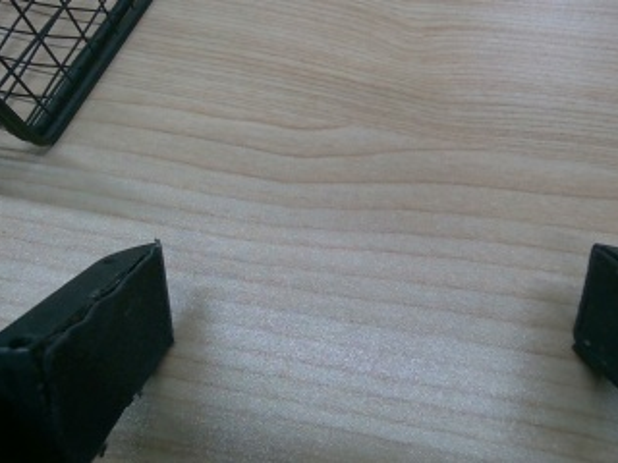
Between pixel (93,174) and pixel (107,311), which is nearer the lens?
Pixel (107,311).

Between pixel (537,224) and pixel (122,406), which is nearer the lens?
Pixel (122,406).

Between pixel (223,261) and pixel (74,89), which is nearer the lens?
Pixel (223,261).

